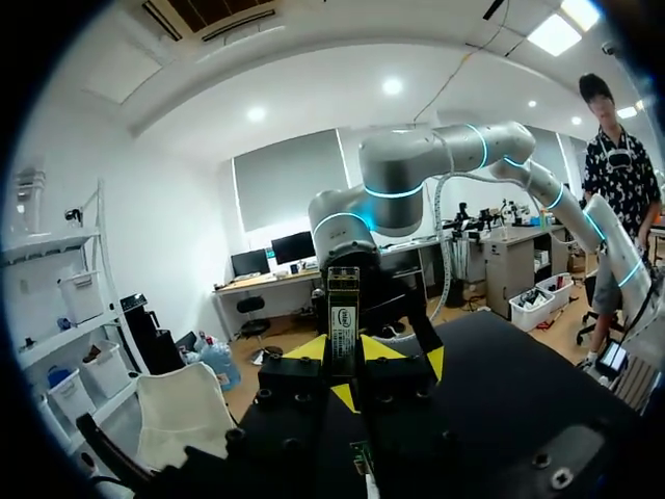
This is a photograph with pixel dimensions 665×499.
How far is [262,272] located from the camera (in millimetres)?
3030

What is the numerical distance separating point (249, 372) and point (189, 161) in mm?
2696

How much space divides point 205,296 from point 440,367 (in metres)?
2.785

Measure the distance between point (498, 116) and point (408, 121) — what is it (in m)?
1.530

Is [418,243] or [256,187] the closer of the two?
[418,243]

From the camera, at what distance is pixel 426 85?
6.013 feet

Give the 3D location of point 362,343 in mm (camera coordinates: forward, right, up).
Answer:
(108, 10, -47)

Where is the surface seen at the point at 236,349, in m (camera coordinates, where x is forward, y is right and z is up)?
(2.287, -1.311, -1.176)

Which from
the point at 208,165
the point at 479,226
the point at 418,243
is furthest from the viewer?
the point at 208,165

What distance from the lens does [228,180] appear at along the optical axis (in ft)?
9.619

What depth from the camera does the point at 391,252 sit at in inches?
97.78

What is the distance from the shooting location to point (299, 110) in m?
2.119

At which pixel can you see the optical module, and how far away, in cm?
[343, 318], 11.0 cm

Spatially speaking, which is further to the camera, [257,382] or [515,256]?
[257,382]

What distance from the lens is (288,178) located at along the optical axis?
2.915 metres

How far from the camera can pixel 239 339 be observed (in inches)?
101.30

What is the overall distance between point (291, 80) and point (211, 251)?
90.70 inches

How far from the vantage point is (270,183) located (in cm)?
293.0
